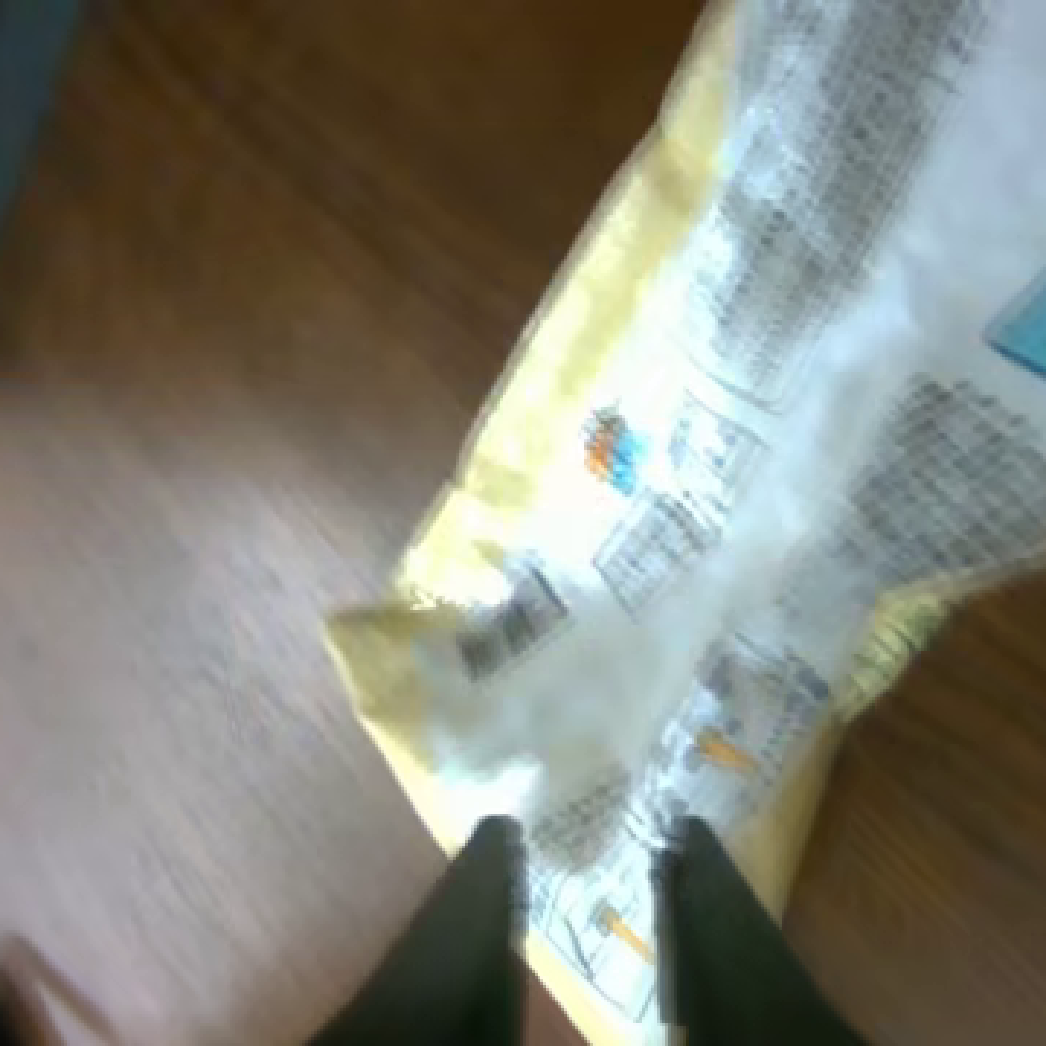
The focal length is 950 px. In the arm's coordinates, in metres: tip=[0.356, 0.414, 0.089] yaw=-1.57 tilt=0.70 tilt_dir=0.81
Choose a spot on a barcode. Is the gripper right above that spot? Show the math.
Barcode: at (495, 640)
Going straight down, the gripper lands at: (722, 793)
Gap right in the image ≈ -0.071 m
Gap up in the image ≈ 0.013 m
Image right, in the arm's axes = (cos(yaw), sin(yaw)) = (cos(-1.57), sin(-1.57)) = (0.001, -1.000)
Image up, in the arm's axes = (-sin(yaw), cos(yaw)) = (1.000, 0.001)
Move = gap right × image right + gap up × image up = -0.071 × (0.001, -1.000) + 0.013 × (1.000, 0.001) = (0.013, 0.071) m
Goal = tip + move = (0.356, 0.414) + (0.013, 0.071) = (0.369, 0.485) m
Length of the move = √(0.013² + 0.071²) = 0.072 m
Lined up (within 0.02 m)? 0.072 ≥ 0.02, so no
